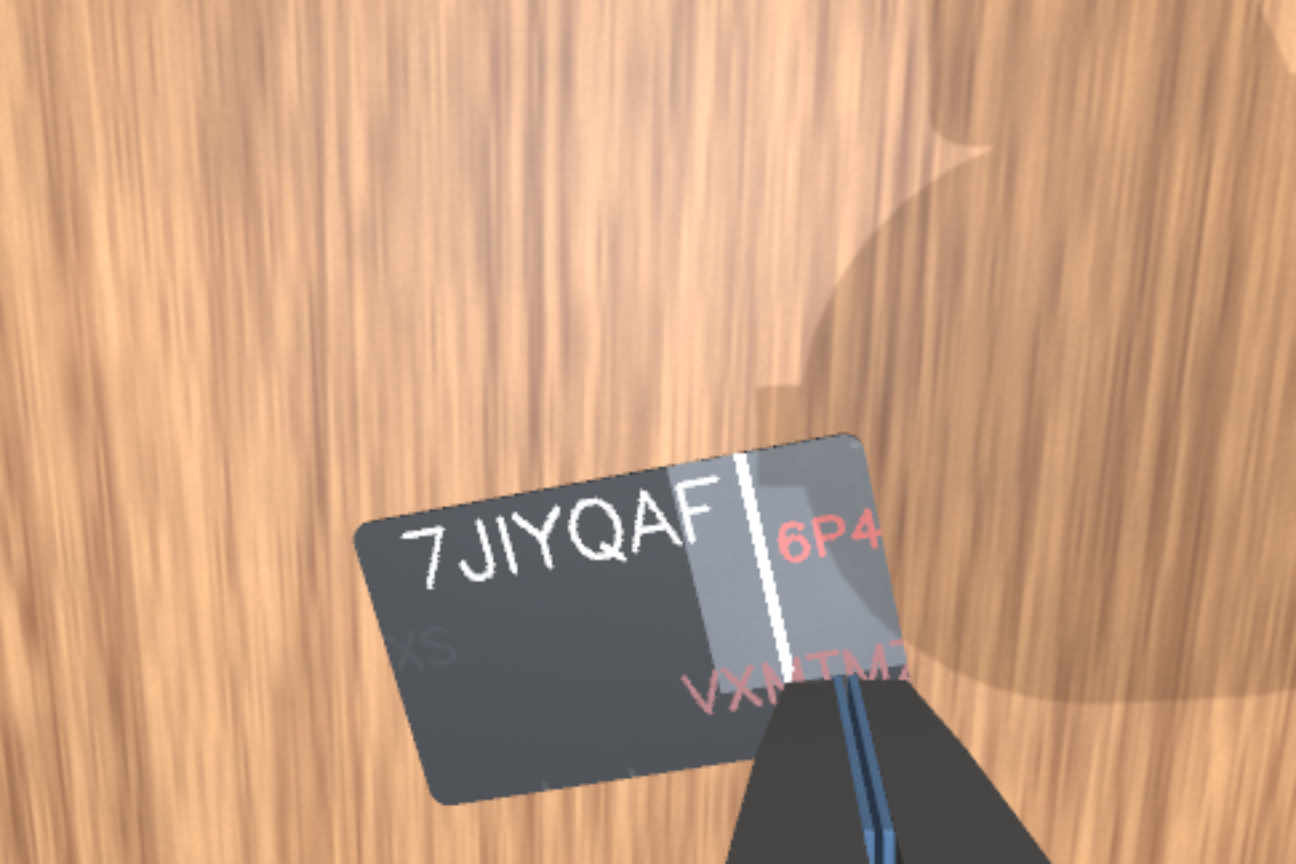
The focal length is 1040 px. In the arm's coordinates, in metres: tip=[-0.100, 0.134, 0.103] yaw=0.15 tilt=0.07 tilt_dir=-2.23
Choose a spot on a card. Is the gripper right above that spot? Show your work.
Card: at (630, 617)
Going straight down, the gripper lands at: (822, 473)
Error right in the picture ≈ -0.032 m
Error up in the picture ≈ -0.024 m
Picture right, in the arm's axes = (cos(yaw), sin(yaw)) = (cos(0.15), sin(0.15)) = (0.989, 0.149)
Picture up, in the arm's axes = (-sin(yaw), cos(yaw)) = (-0.149, 0.989)
Move = error right · picture right + error up · picture up = -0.032 · (0.989, 0.149) + (-0.024) · (-0.149, 0.989) = (-0.028, -0.029) m
Goal = tip + move = (-0.100, 0.134) + (-0.028, -0.029) = (-0.128, 0.105) m
Distance to move = √((-0.028)² + (-0.029)²) = 0.040 m
Lined up (within 0.02 m)? 0.040 ≥ 0.02, so no
